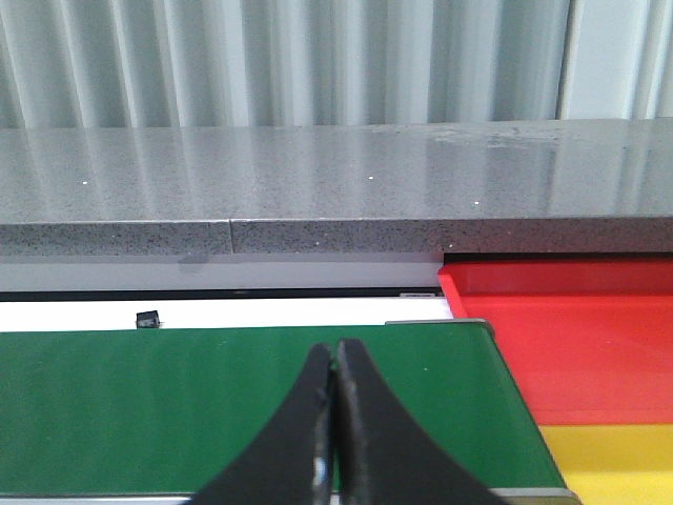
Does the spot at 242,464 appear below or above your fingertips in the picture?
below

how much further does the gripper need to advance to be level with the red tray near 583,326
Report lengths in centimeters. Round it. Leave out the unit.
34

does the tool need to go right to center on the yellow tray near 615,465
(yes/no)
yes

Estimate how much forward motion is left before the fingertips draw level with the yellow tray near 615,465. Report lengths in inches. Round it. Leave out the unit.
6

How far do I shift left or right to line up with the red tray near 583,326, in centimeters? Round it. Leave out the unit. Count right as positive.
23

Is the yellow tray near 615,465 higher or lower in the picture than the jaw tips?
lower

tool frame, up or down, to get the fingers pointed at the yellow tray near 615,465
down

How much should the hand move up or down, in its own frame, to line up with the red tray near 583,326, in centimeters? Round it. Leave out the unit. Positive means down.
18

